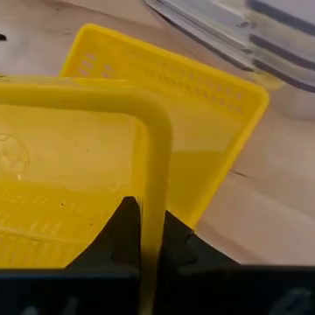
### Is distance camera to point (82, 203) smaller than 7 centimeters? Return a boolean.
false

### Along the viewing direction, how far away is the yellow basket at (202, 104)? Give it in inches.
9.5

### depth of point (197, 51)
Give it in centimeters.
24.9

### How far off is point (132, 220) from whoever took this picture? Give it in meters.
0.083

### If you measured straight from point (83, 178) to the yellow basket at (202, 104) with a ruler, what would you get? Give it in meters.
0.136

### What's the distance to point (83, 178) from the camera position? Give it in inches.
5.6

